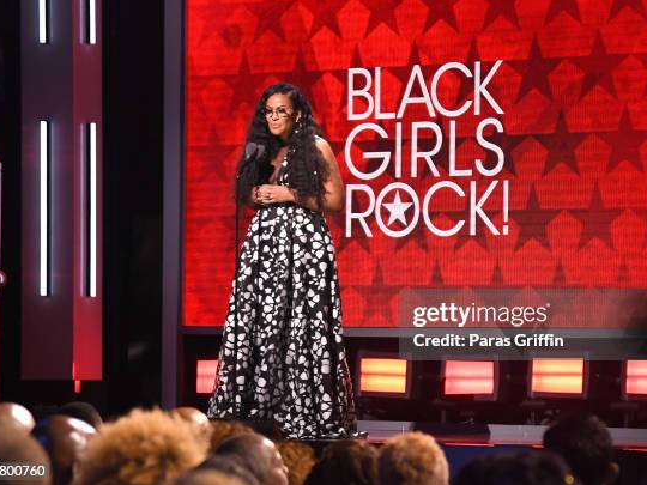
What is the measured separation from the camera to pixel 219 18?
13.0 metres

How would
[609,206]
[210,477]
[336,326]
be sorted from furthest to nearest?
[609,206]
[336,326]
[210,477]

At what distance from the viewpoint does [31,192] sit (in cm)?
1271

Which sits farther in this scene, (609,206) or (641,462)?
(609,206)

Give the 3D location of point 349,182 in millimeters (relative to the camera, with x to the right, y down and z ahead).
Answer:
(143, -332, 12445)

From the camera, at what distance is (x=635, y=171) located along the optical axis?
1161 centimetres

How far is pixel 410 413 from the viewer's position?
1217 cm

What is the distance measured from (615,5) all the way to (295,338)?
354cm

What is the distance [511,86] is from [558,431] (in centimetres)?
700

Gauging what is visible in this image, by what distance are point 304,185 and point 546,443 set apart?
3871 millimetres

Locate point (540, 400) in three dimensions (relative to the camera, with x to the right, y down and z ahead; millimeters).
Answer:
(1146, 834, 11847)

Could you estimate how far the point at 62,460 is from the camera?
458 cm

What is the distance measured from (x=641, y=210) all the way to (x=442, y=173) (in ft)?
3.85

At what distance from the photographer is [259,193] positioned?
902cm

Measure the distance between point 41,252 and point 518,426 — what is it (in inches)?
114

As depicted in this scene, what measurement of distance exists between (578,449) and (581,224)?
270 inches

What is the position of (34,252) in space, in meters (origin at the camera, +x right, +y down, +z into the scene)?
(-1.63, 0.05, 12.71)

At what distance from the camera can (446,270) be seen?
1217cm

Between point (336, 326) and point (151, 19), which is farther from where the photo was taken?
point (151, 19)

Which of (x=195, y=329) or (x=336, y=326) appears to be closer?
(x=336, y=326)

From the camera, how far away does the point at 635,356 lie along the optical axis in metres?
11.6

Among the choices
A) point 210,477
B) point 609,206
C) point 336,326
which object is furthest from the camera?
point 609,206

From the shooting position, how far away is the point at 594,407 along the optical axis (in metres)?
11.6
